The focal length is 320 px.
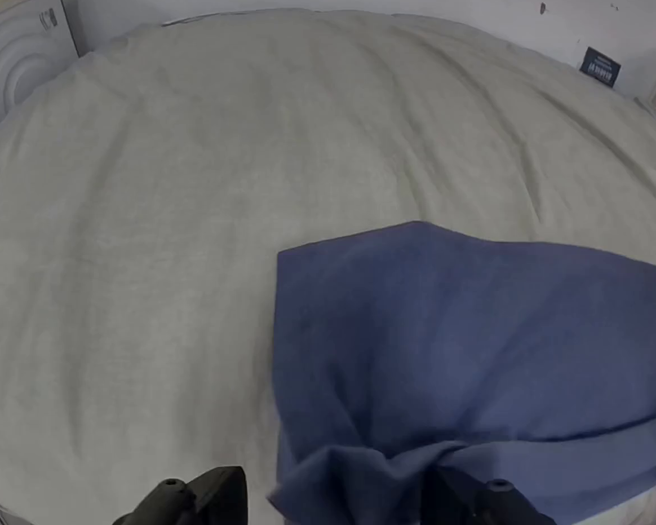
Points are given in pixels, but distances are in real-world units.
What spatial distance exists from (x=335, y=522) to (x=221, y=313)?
0.382 ft

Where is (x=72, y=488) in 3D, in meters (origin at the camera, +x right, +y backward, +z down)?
(-0.138, -0.103, 0.110)

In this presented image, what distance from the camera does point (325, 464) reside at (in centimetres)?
10.8

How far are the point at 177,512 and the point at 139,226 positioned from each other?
19.0 centimetres

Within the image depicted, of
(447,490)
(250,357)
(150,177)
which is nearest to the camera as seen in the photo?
(447,490)

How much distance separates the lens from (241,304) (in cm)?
16.6

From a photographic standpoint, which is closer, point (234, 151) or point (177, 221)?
point (177, 221)

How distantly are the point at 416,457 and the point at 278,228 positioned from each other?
0.485 ft

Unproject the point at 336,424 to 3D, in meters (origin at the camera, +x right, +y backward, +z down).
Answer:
(0.004, -0.131, 0.072)

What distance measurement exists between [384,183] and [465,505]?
197 mm

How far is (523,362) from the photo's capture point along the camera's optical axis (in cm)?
12.8

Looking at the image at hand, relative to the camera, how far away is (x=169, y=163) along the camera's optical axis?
0.803 feet

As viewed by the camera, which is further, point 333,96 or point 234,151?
point 333,96

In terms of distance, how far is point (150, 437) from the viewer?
0.404 feet

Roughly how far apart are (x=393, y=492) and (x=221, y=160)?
24.7cm

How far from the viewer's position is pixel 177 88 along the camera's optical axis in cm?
34.8

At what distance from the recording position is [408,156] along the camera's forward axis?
0.244 m

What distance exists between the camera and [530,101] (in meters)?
0.378

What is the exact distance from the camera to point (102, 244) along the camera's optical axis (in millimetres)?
194

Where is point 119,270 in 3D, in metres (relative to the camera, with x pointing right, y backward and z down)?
(-0.134, -0.181, -0.001)

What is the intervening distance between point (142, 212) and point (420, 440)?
23.1 cm

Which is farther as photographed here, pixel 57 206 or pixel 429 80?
pixel 429 80

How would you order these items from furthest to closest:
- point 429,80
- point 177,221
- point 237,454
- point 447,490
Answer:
point 429,80 → point 177,221 → point 237,454 → point 447,490
